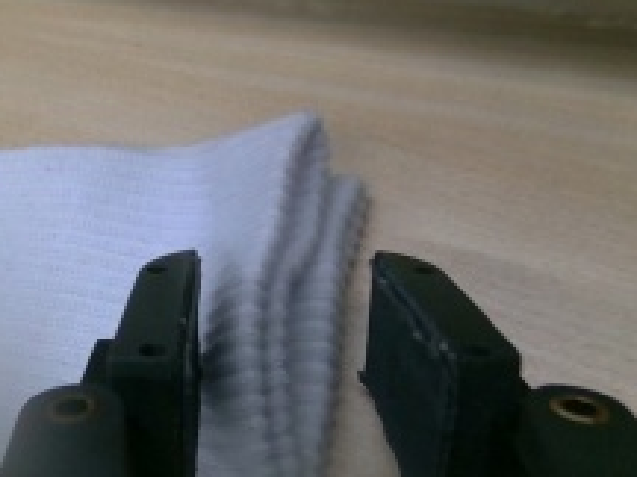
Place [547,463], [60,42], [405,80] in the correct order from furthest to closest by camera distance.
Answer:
[60,42] > [405,80] > [547,463]

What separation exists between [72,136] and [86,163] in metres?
0.02

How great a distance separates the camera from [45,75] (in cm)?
16.2

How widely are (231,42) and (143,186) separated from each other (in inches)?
1.78

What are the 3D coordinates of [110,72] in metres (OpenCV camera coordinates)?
(-0.052, -0.042, 0.157)

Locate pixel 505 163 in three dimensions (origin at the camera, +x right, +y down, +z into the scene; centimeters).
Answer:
(3.4, -1.4, 12.6)

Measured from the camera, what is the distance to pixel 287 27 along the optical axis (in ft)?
0.49

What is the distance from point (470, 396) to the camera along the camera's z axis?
7.1 cm

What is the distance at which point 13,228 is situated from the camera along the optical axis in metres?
0.13

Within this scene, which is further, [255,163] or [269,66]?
[269,66]

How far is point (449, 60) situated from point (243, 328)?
0.249 ft

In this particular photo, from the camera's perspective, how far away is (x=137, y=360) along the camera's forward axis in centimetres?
6.8

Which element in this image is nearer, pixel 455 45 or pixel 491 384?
pixel 491 384

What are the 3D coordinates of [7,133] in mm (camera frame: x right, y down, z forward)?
(-79, -27, 156)

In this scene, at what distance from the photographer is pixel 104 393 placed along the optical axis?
2.62 inches

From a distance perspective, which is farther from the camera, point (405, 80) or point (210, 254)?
point (405, 80)

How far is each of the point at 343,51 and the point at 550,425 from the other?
9.9cm

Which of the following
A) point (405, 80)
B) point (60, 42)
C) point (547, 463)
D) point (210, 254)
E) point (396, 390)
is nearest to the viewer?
point (547, 463)

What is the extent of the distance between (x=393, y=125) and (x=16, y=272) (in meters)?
0.08

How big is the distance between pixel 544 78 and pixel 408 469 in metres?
0.09

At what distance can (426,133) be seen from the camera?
132 mm

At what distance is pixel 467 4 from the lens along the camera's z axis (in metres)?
0.14

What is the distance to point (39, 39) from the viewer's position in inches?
6.62
